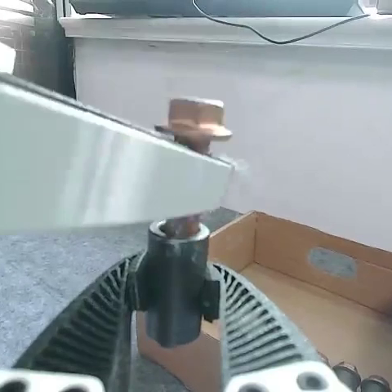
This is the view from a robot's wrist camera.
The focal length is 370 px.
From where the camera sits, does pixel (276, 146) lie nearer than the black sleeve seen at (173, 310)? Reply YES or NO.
NO.
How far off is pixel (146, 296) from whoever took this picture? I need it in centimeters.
About 11.5 centimeters.
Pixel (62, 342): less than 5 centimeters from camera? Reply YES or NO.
NO.
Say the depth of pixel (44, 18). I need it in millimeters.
About 653 millimeters.
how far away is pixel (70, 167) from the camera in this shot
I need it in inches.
About 2.9 inches.
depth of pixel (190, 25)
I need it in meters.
About 0.509 meters.
